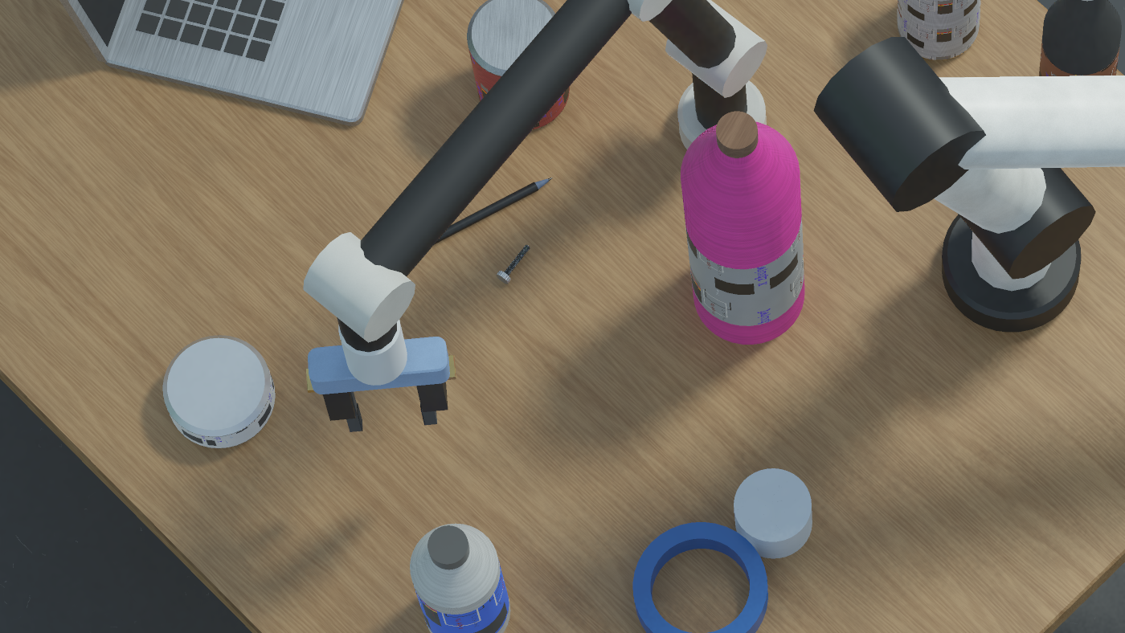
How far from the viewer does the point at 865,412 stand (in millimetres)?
3228

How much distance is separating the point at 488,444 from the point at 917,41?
47.2cm

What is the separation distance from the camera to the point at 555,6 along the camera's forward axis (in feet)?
11.083

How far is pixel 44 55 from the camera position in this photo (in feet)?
11.135

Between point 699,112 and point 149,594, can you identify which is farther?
point 149,594

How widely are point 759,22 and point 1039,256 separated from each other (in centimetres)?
36.2

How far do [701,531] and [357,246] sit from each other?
43.5 centimetres

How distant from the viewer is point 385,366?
298.4cm

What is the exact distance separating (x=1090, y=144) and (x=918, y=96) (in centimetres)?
13.4

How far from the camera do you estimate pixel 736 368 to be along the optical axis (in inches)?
127.94

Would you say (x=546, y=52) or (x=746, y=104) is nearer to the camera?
(x=546, y=52)

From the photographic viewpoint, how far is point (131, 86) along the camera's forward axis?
3.378m

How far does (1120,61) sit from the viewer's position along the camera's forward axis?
3988 millimetres

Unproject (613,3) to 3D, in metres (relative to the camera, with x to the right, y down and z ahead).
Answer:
(0.036, -0.220, 2.911)

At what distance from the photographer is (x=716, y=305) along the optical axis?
125.95 inches

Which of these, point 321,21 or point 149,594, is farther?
point 149,594

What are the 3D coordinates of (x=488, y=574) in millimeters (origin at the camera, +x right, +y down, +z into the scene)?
(-55, 191, 3076)
